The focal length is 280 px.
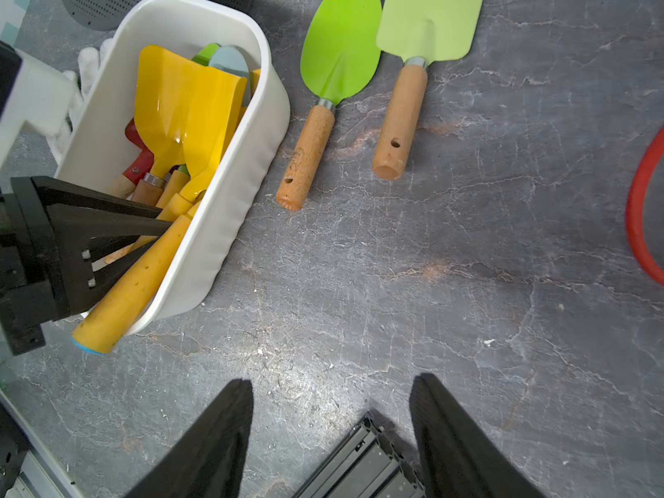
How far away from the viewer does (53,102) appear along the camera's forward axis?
145mm

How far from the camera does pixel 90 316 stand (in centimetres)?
18.2

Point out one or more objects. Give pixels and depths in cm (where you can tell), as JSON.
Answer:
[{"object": "bright green shovel", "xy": [337, 55], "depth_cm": 23.7}, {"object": "pale green shovel", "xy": [428, 30], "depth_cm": 21.5}, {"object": "red cable", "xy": [636, 198]}, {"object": "yellow shovel", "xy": [214, 120], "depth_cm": 23.2}, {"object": "grey table", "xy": [457, 280], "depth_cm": 19.9}, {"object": "red shovel", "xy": [141, 162], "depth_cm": 26.7}]

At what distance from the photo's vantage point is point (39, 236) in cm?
15.1

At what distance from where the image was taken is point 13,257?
0.143 meters

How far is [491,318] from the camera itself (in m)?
0.191

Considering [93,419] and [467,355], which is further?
[93,419]

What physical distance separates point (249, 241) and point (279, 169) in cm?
6.8

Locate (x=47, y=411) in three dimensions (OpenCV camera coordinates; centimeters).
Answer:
(-32.1, 17.1, 31.8)

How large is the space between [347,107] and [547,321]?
0.686ft

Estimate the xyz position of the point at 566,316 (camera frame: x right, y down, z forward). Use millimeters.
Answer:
(149, 39, 178)

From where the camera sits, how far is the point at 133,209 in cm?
21.1

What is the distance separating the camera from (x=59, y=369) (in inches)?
12.58

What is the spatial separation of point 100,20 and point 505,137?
366mm

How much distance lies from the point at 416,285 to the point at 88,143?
1.038 feet

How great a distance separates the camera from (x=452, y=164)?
20.7 cm

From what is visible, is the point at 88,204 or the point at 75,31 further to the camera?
the point at 75,31

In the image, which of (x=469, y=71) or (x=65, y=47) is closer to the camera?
(x=469, y=71)
